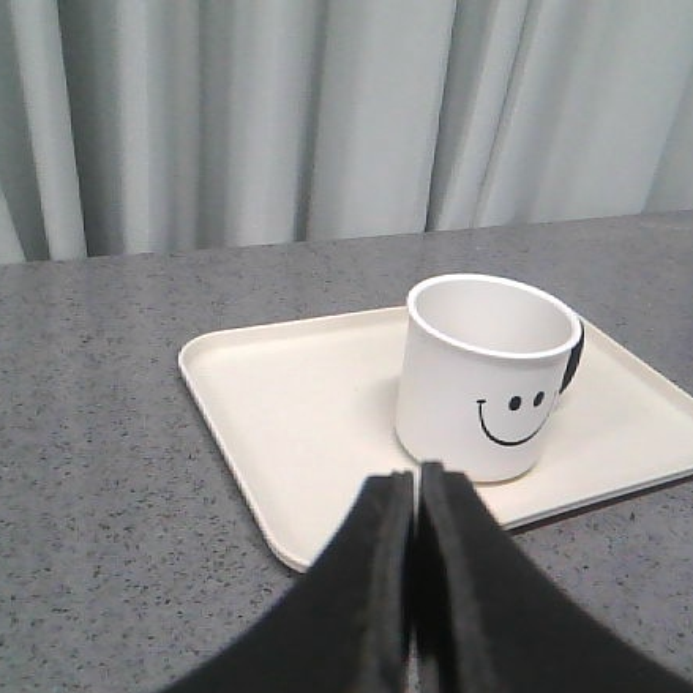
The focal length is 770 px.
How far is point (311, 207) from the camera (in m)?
0.709
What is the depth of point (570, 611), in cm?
7.8
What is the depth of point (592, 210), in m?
0.869
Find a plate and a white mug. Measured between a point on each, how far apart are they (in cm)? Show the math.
Plate: pixel (295, 395), depth ≈ 46.5 cm
White mug: pixel (493, 354), depth ≈ 36.2 cm
Difference in the image plane ≈ 11.1 cm
Depth difference = 46.5 − 36.2 = 10.3 cm
Straight-line distance = √(difference in the image plane² + depth difference²) = √(11.1² + 10.3²) = 15.1 cm
